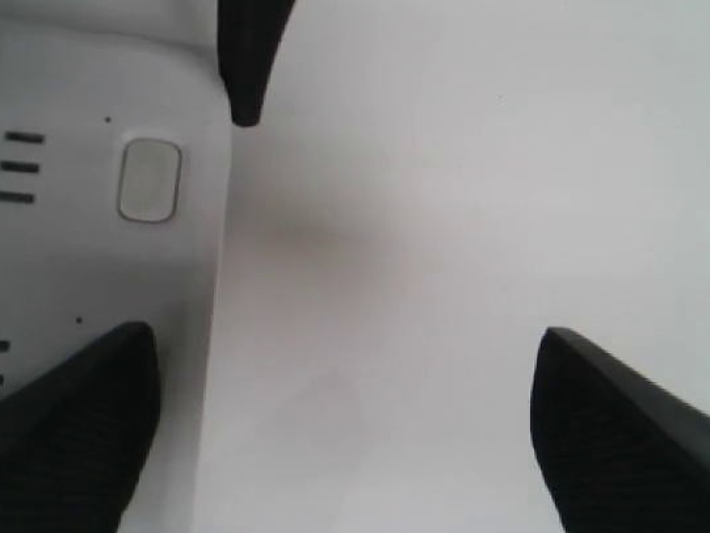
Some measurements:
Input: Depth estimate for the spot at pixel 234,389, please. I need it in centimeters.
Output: 15.7
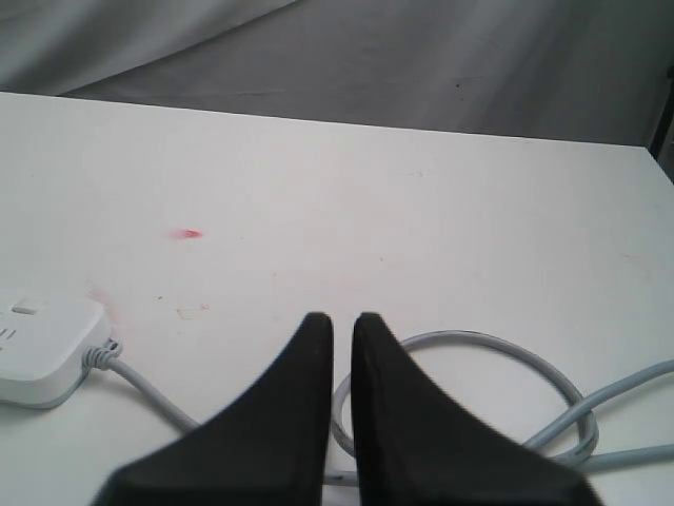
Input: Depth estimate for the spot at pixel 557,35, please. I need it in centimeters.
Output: 108.0
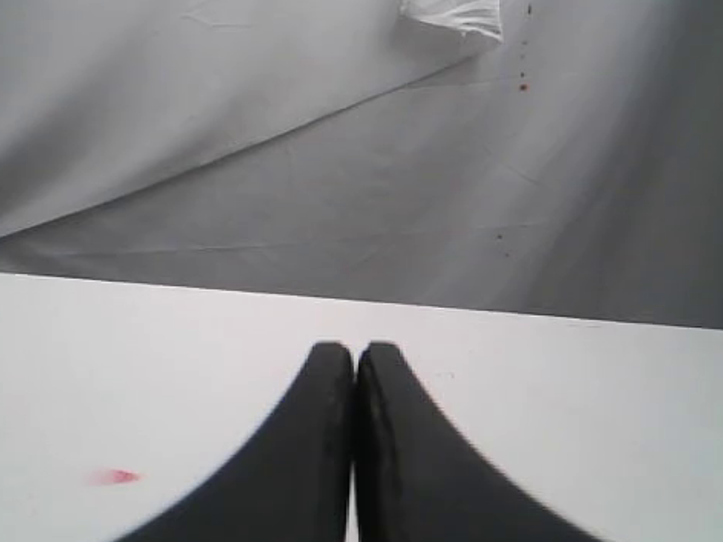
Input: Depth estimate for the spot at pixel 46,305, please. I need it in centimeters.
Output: 69.2
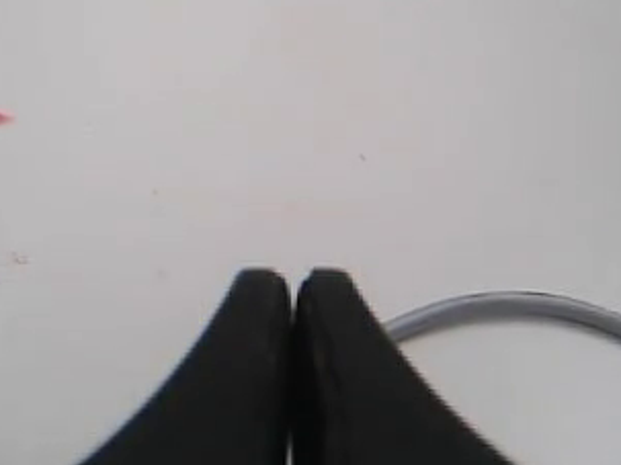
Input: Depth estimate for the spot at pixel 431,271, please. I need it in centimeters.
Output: 39.0
